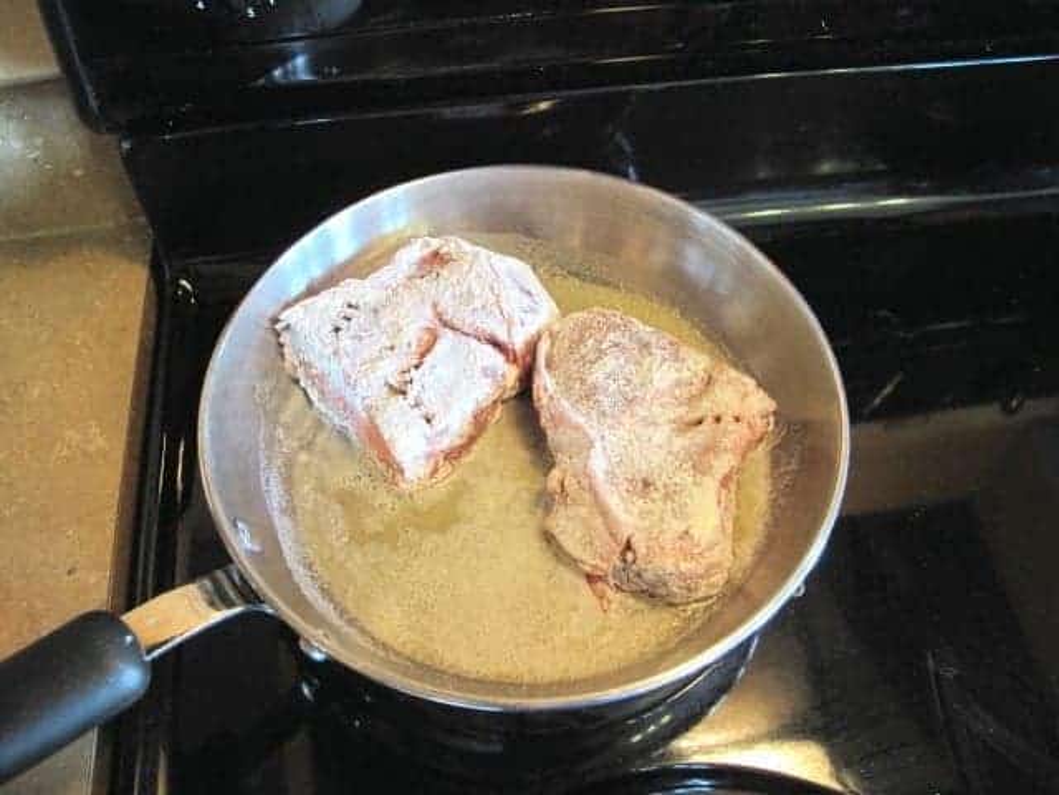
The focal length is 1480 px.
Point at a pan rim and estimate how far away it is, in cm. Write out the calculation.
Pixel: (540, 701)
Edge pixels: (217, 527), (848, 443)
Size in the image = √((848 - 217)² + (527 - 443)²) = 637 px
Real size ≈ 28.0 cm
Distance from the camera = focal length · real size / size in the image = 1480 · 28.0 / 637 = 65.1 cm
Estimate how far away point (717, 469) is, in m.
0.731
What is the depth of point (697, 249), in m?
0.814
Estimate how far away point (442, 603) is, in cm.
72.0
